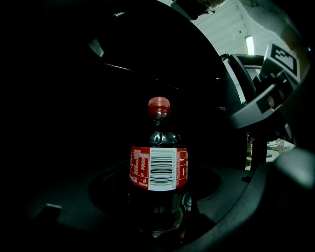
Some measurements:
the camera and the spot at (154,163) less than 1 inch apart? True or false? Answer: False
